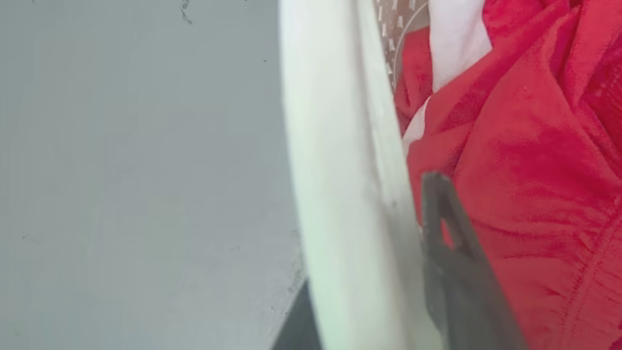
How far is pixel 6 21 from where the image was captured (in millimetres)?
399

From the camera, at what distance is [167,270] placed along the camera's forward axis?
336 mm

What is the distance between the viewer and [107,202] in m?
0.343

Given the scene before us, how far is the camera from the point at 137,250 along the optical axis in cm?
34.3

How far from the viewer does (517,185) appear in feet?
0.536
